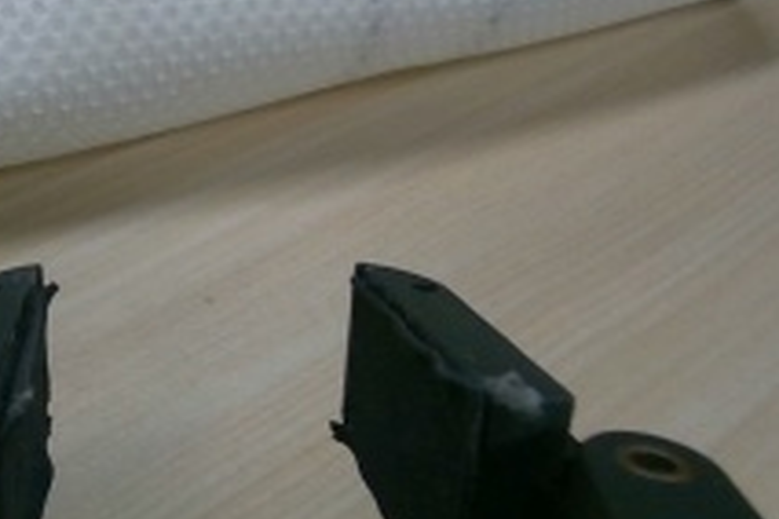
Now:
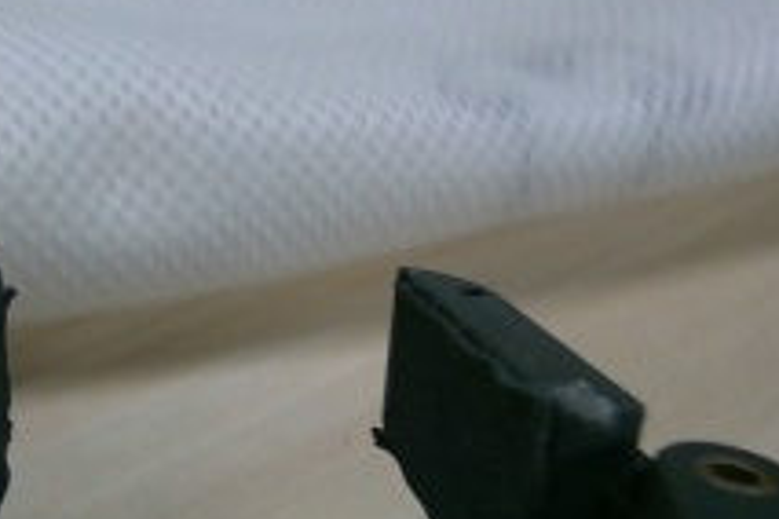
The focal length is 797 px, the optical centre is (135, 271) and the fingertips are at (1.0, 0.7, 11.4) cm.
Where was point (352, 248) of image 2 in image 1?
[205, 105]
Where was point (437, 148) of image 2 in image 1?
out of view
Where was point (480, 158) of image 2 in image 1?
out of view
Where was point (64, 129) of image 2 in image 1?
out of view
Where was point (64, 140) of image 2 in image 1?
out of view
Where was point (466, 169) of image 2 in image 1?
[313, 11]
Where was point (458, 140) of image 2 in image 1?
out of view
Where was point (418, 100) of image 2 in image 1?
out of view
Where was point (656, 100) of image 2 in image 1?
out of view
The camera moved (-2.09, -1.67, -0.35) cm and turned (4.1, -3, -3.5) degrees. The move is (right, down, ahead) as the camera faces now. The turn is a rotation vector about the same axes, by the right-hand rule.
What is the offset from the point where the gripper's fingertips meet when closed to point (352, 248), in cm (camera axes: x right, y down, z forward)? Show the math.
In image 1: (205, 105)
Lens distortion: small
Without the rotation = (205, 105) rotated by (-4.1, 3, 3.5) degrees = (254, 169)
Disparity in x = 254 - 352 = -98 px
Pixels from centre = 254 - 135 = 119 px
Depth = (focal length * move right - pixels from centre * move ahead) / disparity = (797 * (-2.09) - 119 * (-0.35)) / (-98) = (-1665.73 - (-41.65)) / (-98) = -1624.08 / (-98) = 16.6 cm
Right of the camera = (x - centre x) * depth / focal length = (352 - 135) * 16.6 / 797 = 4.5 cm
Down from the camera = (y - centre y) * depth / focal length = (248 - 271) * 16.6 / 797 = -0.5 cm
From the fingertips = (right, down, depth) - fingertips = (4.5, -0.5, 16.6) - (1.0, 0.7, 11.4) = (3.5, -1.2, 5.2) cm
Between the fingers? no
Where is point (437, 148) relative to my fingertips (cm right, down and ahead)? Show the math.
In image 1: out of view, so can't triangulate
Estimated depth ~ 16.6 cm
Right of the camera = (x - centre x) * depth / focal length = (437 - 135) * 16.6 / 797 = 6.3 cm
Down from the camera = (y - centre y) * depth / focal length = (148 - 271) * 16.6 / 797 = -2.6 cm
From the fingertips = (right, down, depth) - fingertips = (6.3, -2.6, 16.6) - (1.0, 0.7, 11.4) = (5.3, -3.3, 5.2) cm
Between the fingers? no
